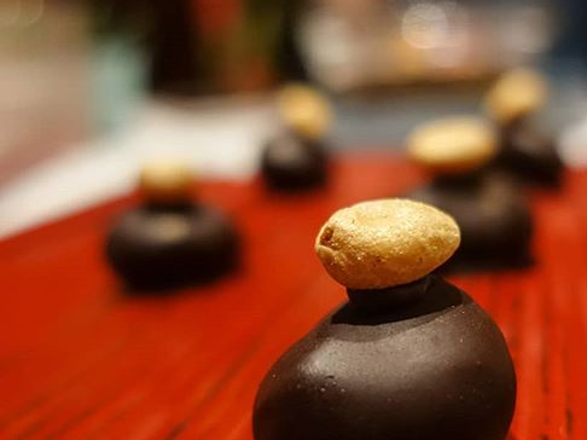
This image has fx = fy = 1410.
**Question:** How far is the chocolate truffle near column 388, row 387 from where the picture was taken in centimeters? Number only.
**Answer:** 14.4

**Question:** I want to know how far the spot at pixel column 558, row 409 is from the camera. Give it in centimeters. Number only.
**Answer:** 16.6

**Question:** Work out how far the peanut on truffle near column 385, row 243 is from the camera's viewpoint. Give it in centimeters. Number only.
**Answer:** 14.7

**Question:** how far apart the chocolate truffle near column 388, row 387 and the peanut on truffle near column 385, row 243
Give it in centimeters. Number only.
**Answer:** 1.5

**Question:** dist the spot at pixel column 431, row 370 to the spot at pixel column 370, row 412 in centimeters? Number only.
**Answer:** 0.8

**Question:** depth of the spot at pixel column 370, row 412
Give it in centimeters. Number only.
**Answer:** 14.3

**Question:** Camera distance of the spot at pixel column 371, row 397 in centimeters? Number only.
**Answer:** 14.4

